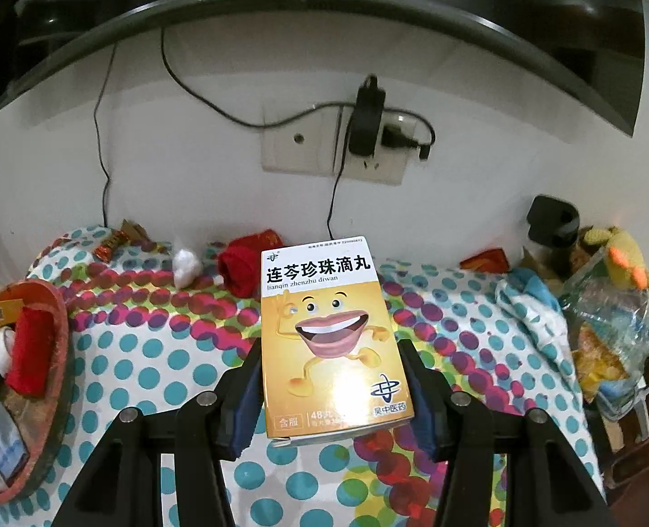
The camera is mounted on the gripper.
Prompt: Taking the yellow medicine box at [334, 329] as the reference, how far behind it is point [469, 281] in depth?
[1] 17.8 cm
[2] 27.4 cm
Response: 2

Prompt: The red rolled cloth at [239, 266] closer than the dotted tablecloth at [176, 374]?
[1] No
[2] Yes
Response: 1

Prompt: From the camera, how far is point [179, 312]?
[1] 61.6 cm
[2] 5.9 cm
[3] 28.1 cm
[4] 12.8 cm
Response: 3

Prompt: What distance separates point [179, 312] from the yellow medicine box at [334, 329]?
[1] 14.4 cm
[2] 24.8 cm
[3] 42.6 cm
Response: 2

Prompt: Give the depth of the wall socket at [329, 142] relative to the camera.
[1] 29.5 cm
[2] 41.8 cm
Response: 1

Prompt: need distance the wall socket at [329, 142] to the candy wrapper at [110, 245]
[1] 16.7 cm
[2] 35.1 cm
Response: 2

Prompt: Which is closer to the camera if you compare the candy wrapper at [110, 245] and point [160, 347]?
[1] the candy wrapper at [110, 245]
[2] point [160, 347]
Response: 2

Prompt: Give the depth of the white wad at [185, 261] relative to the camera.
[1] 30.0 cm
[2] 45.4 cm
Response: 1

